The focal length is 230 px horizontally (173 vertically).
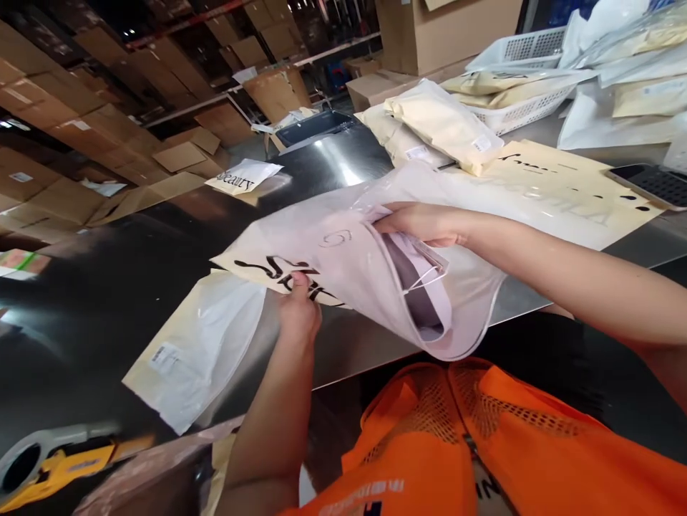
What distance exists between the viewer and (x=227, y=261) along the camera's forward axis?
28.0 centimetres

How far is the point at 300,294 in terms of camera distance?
0.294m

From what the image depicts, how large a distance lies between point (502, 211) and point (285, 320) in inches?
17.72

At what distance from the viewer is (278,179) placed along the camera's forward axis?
3.130 feet

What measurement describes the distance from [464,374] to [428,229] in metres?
0.346

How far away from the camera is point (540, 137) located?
633 mm

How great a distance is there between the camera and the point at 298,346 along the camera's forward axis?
0.297 metres

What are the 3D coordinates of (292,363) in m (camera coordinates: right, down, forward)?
(-0.063, 0.174, 0.295)

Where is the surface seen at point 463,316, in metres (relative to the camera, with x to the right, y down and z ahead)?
(0.139, 0.089, 0.250)

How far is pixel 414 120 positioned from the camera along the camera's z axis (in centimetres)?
49.8

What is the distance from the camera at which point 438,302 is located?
209 mm

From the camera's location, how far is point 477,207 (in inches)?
17.00

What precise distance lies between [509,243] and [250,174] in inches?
39.01

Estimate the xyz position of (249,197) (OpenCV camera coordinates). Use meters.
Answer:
(-0.383, -0.329, 0.959)

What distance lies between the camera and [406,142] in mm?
596
